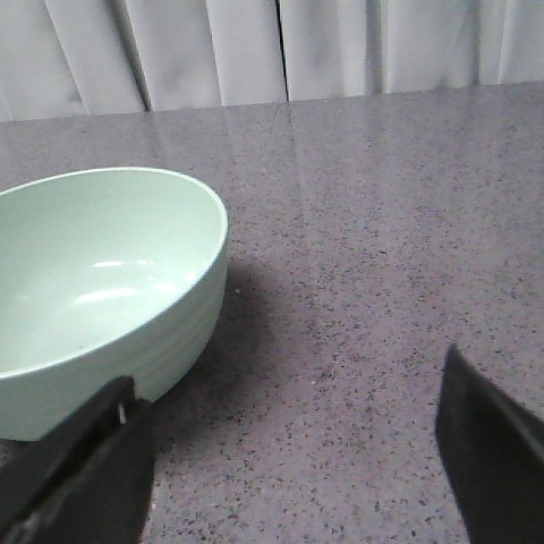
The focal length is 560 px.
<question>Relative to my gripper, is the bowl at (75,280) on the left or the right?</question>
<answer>Left</answer>
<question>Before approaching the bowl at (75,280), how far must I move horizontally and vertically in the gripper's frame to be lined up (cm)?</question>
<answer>Left by 15.2 centimetres and down by 8.5 centimetres</answer>
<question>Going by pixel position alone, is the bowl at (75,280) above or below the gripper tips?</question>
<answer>Above</answer>
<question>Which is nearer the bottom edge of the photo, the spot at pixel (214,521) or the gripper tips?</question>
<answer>The spot at pixel (214,521)</answer>
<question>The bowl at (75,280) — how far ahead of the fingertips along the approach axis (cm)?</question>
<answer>27.4 centimetres</answer>
